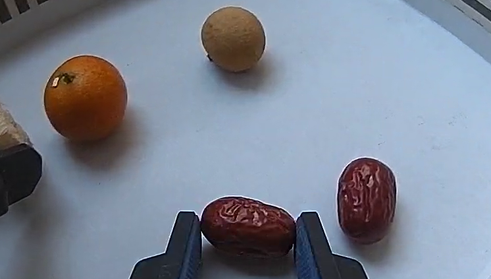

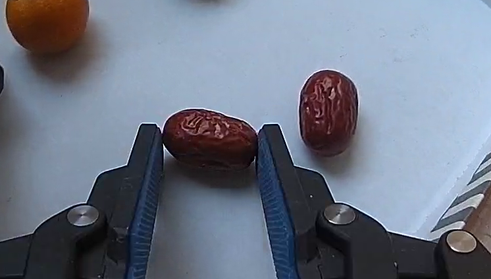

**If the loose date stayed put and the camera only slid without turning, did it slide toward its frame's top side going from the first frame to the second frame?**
no

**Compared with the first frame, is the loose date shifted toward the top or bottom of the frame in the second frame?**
top

